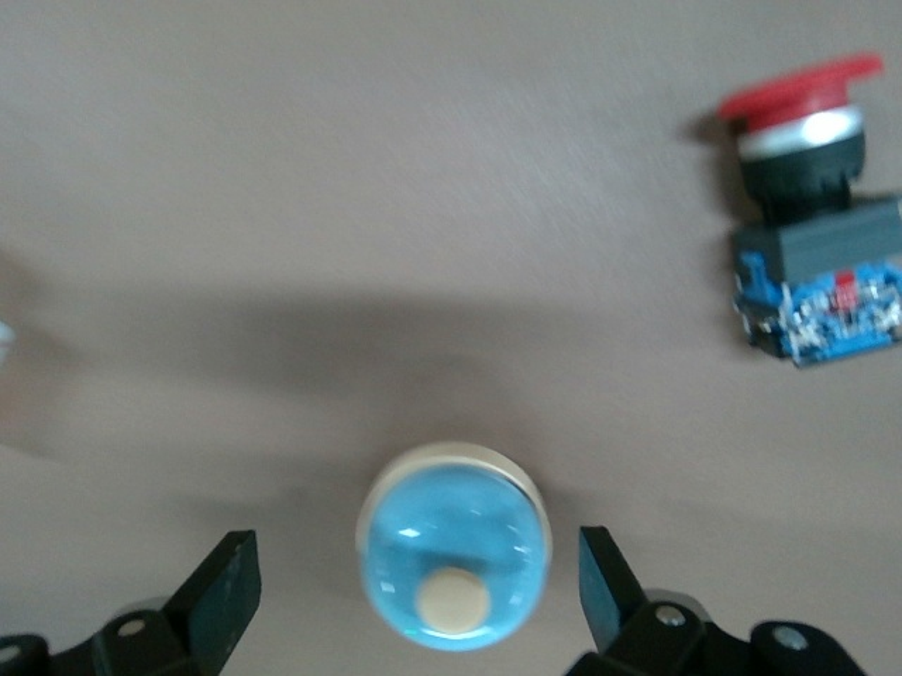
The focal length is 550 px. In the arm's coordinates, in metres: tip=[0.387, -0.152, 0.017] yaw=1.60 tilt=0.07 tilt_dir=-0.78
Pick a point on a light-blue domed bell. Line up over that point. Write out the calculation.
Light-blue domed bell: at (451, 564)
Where the gripper would land: (418, 538)
Gap right in the picture ≈ 0.011 m
Gap up in the picture ≈ -0.004 m
Picture right, in the arm's axes = (cos(yaw), sin(yaw)) = (cos(1.60), sin(1.60)) = (-0.029, 1.000)
Picture up, in the arm's axes = (-sin(yaw), cos(yaw)) = (-1.000, -0.029)
Move = gap right × picture right + gap up × picture up = 0.011 × (-0.029, 1.000) + (-0.004) × (-1.000, -0.029) = (0.004, 0.011) m
Target = tip + move = (0.387, -0.152) + (0.004, 0.011) = (0.391, -0.141) m
Length of the move = √(0.004² + 0.011²) = 0.012 m
Lined up before the move (within 0.02 m)? 0.012 < 0.02, so yes
